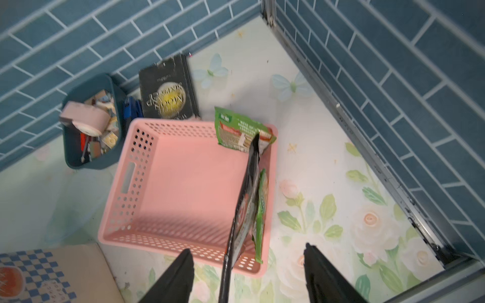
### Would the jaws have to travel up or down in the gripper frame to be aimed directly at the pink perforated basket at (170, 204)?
down

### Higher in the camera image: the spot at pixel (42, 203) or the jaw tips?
the spot at pixel (42, 203)

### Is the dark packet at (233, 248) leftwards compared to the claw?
yes

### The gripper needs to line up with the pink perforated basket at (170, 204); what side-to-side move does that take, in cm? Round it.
left 19 centimetres

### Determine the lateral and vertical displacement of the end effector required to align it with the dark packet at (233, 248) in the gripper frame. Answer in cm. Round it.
left 1 centimetre, down 7 centimetres

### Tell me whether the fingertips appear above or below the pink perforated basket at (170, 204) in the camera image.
below

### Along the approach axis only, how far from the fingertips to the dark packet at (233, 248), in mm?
57 millimetres

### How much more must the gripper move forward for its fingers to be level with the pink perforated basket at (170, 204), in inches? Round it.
10 inches

